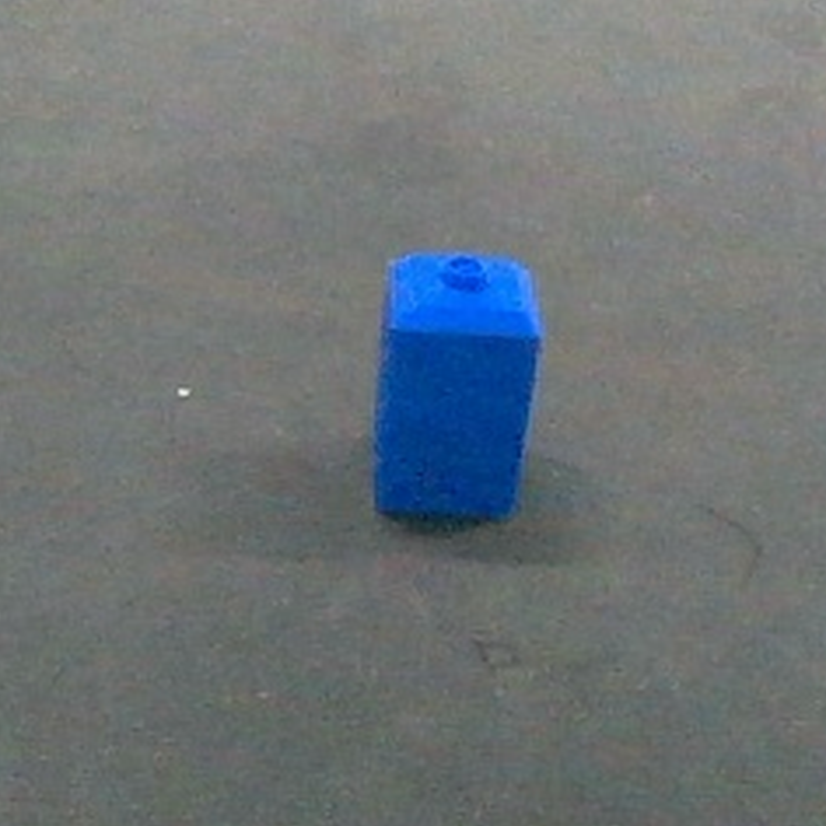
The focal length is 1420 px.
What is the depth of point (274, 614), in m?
0.410
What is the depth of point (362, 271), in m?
0.605
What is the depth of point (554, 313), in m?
0.577
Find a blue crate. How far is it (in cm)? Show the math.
Position in the image: (463, 334)
Endpoints: (448, 516), (467, 257)
Span in the image = sqrt((467 - 448)^2 + (516 - 257)^2) = 260 px
Physical span ≈ 8.2 cm
Depth = focal length * physical span / span in the image = 1420 * 8.2 / 260 = 44.8 cm
